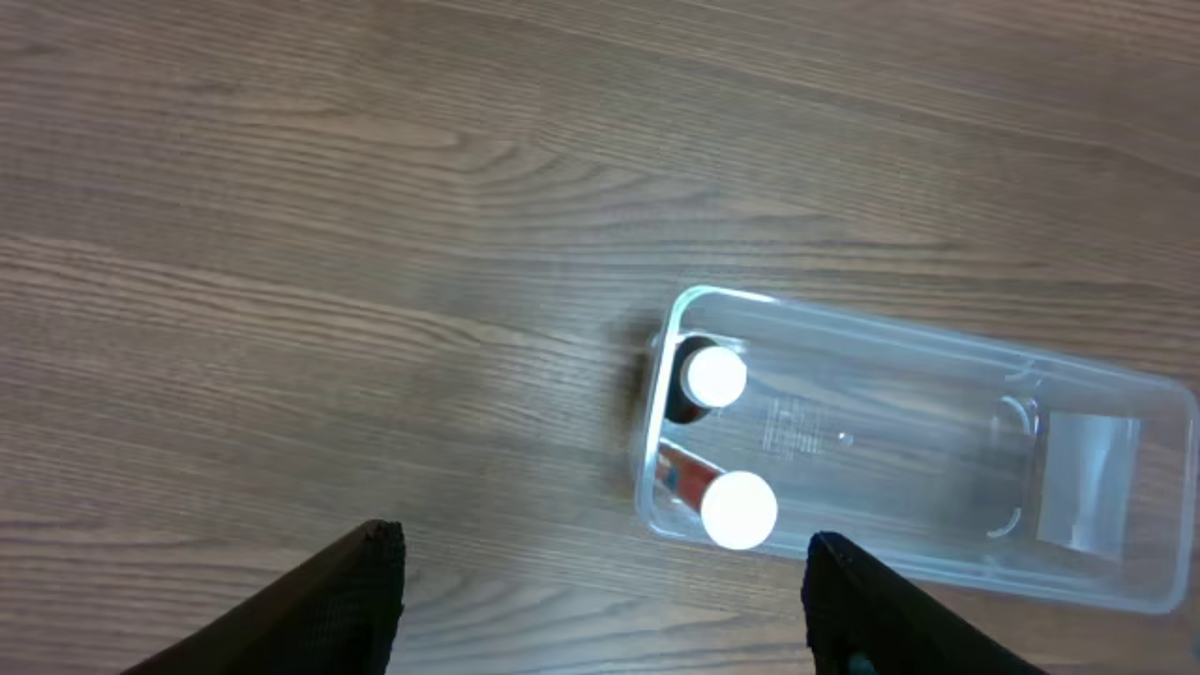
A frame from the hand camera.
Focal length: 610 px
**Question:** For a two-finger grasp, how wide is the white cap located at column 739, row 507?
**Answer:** 3.4 cm

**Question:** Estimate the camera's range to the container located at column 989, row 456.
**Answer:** 43.7 cm

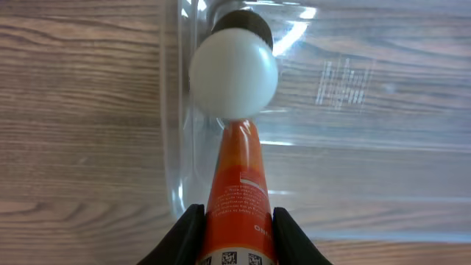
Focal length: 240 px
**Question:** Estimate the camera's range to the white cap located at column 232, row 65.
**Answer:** 7.2 cm

